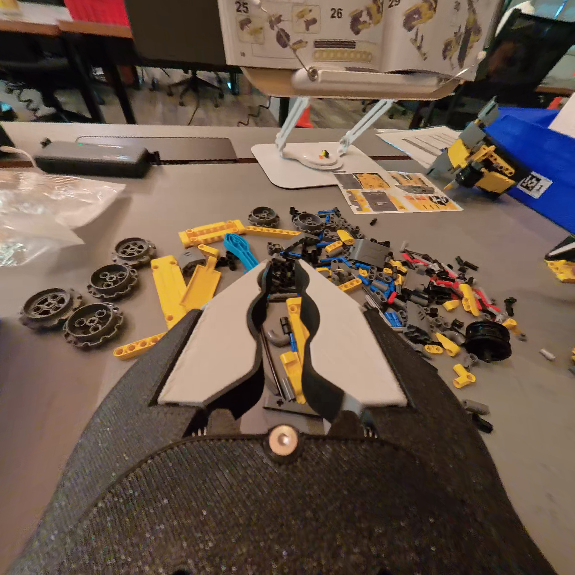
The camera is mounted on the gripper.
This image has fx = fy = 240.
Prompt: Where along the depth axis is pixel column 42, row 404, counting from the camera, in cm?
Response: 15.9 cm

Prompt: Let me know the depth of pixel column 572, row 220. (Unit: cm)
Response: 37.1 cm

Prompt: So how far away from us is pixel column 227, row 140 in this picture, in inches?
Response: 18.6 in

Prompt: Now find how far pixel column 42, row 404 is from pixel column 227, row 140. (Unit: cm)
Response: 48.5 cm

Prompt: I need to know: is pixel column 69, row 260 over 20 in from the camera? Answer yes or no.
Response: No

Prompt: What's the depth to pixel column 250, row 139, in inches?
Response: 19.2 in

